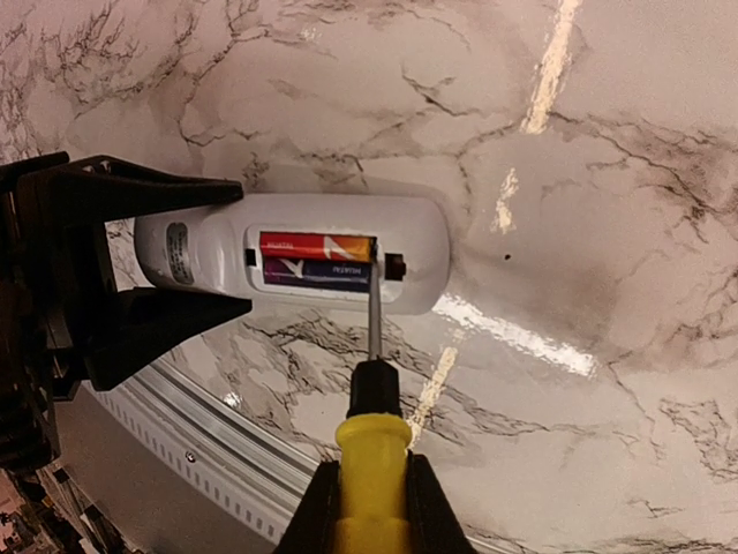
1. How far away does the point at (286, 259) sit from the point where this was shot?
About 6 inches
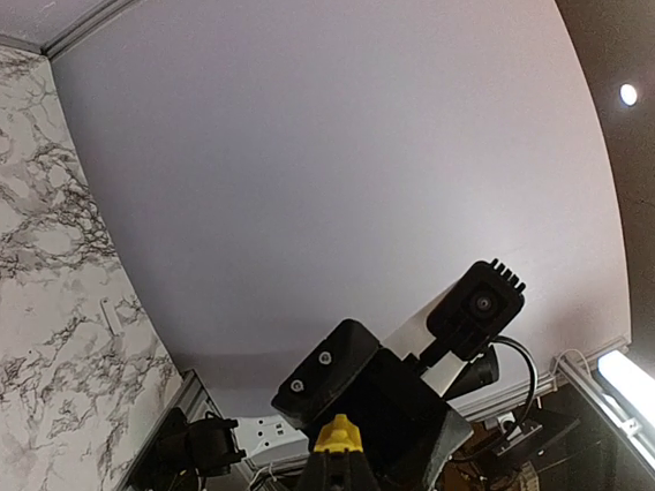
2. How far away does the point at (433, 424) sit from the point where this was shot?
About 8 inches
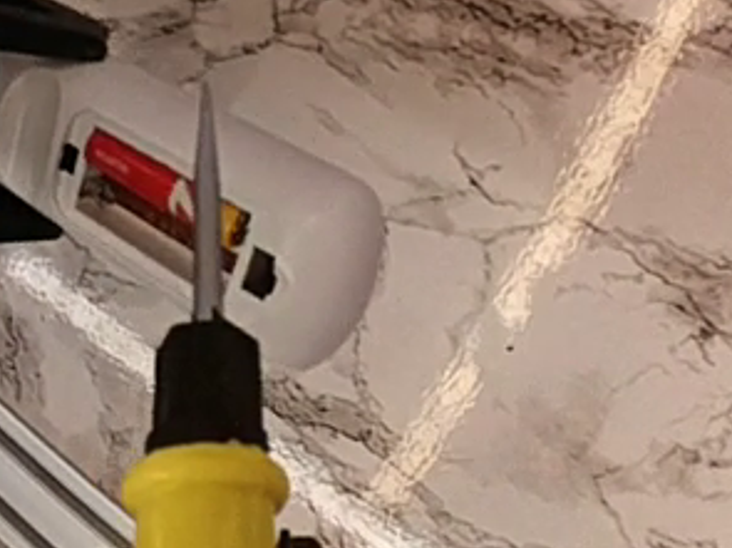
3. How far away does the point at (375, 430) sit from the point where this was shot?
About 13 inches
